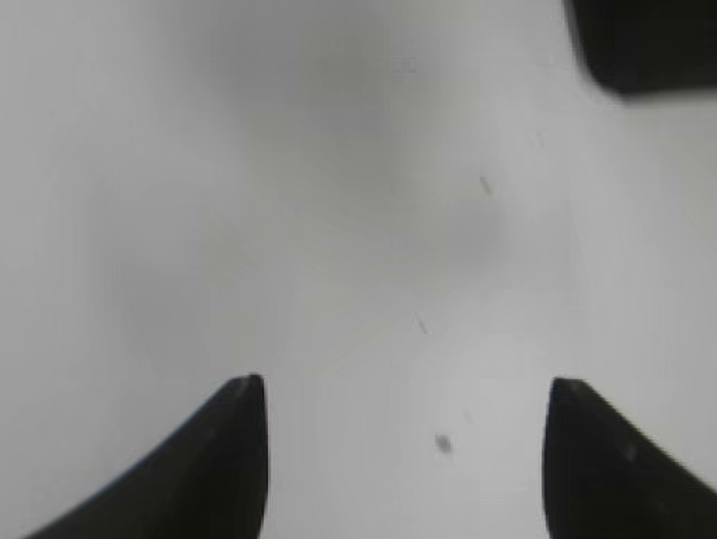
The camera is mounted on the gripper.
Tell me the distance between the camera and the point at (93,423).
22 centimetres
Distance of the point at (606,118) from the lens?
19 centimetres
Which of these two is further from the camera: the point at (641,520), the point at (300,445)?
The point at (300,445)
Would you say the point at (563,190) lies more than 31 centimetres from where the camera is?
No
How long would a straight line from the point at (641,520) to the point at (606,118) be?
14 centimetres
What's the length of the vector from the point at (93,423) to the point at (300,445)?
6 centimetres
Find the distance between the point at (298,362) and the camera.
21 centimetres
How long would a straight line from the point at (298,362) to the point at (108,204) be?
7 centimetres
